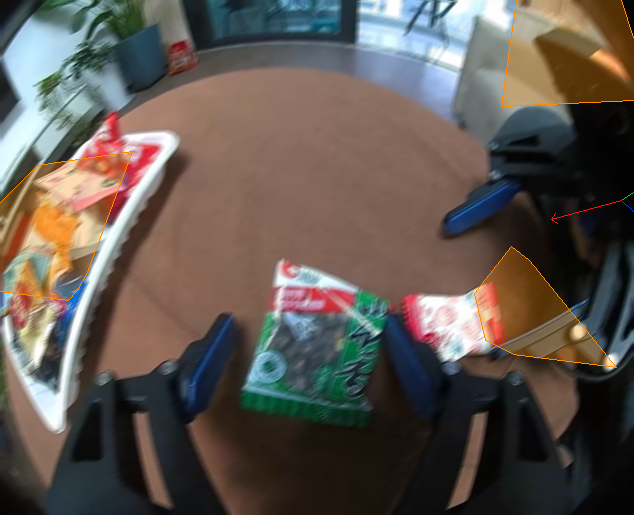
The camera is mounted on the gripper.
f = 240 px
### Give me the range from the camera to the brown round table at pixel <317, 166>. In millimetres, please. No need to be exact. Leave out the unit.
182

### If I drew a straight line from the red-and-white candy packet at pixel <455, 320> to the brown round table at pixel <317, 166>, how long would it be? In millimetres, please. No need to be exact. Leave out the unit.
146

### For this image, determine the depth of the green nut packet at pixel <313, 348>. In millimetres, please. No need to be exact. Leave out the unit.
114

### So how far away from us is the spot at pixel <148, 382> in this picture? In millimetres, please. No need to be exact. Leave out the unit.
62

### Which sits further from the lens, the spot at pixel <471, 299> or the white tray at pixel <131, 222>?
white tray at pixel <131, 222>

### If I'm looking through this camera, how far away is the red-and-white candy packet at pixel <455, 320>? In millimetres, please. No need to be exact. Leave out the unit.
123

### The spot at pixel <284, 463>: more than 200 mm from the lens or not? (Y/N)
N

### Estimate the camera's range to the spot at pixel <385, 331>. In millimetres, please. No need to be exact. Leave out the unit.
116

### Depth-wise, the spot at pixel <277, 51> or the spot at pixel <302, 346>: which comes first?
spot at pixel <302, 346>

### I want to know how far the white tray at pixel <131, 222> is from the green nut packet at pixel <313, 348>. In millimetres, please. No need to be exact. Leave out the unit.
157

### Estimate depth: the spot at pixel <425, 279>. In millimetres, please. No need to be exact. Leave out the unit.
141

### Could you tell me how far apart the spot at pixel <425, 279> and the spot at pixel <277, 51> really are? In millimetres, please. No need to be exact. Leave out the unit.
2165

